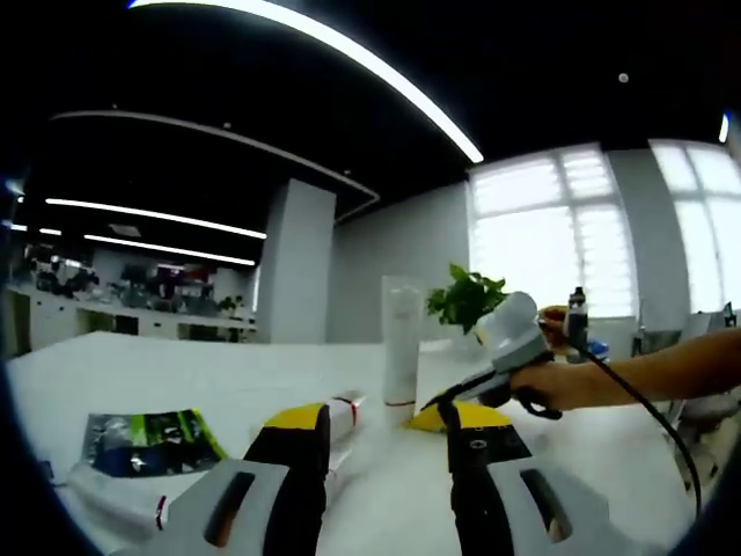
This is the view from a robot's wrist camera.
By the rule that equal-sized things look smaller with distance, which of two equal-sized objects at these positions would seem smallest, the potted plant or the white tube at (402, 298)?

the potted plant

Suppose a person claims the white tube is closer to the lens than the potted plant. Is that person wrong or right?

right

